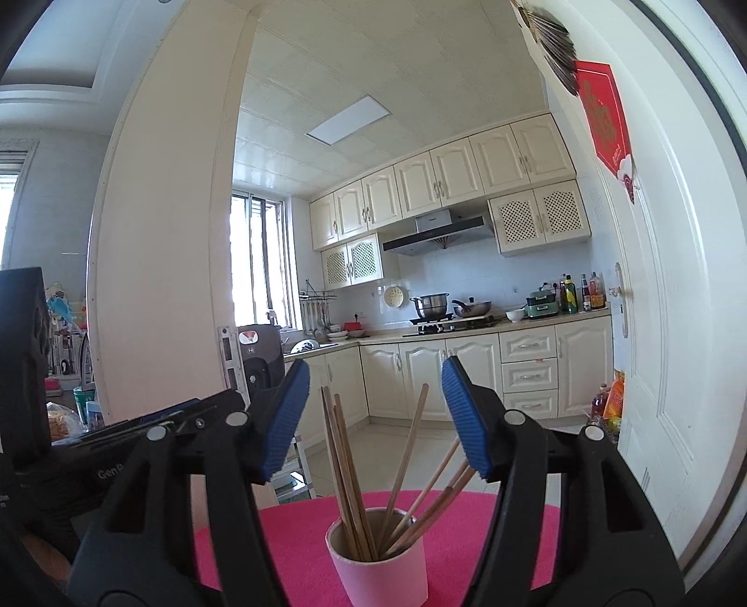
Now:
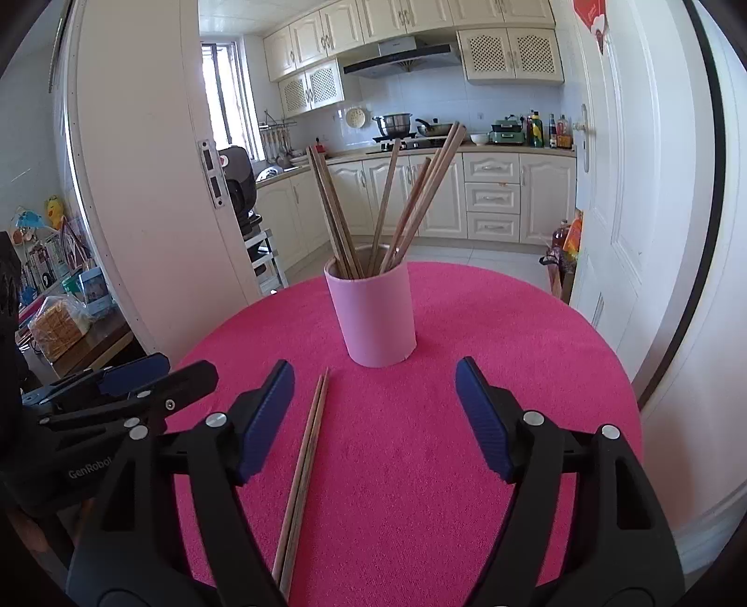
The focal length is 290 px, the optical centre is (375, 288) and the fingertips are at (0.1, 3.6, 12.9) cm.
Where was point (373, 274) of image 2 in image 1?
[382, 546]
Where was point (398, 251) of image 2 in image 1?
[414, 520]
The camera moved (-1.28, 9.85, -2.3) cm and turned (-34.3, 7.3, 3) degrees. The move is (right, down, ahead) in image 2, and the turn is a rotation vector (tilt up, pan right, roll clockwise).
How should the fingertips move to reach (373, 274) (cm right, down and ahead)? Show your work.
Match in image 1: (382, 546)
Lens distortion: too large to triangulate
Estimated depth ≈ 30.7 cm
Right of the camera = (x - centre x) × depth / focal length = (373 - 375) × 30.7 / 290 = -0.2 cm
Down from the camera = (y - centre y) × depth / focal length = (274 - 288) × 30.7 / 290 = -1.5 cm
Offset = (right, down, depth) - fingertips = (-0.2, -1.5, 30.7) - (0.1, 3.6, 12.9) = (-0.3, -5.1, 17.8) cm
Between the fingers? no
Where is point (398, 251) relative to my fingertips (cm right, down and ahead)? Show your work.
Match in image 1: (414, 520)
Lens distortion: too large to triangulate
Estimated depth ≈ 25.5 cm
Right of the camera = (x - centre x) × depth / focal length = (398 - 375) × 25.5 / 290 = 2.0 cm
Down from the camera = (y - centre y) × depth / focal length = (251 - 288) × 25.5 / 290 = -3.3 cm
Offset = (right, down, depth) - fingertips = (2.0, -3.3, 25.5) - (0.1, 3.6, 12.9) = (1.9, -6.9, 12.6) cm
Between the fingers? no
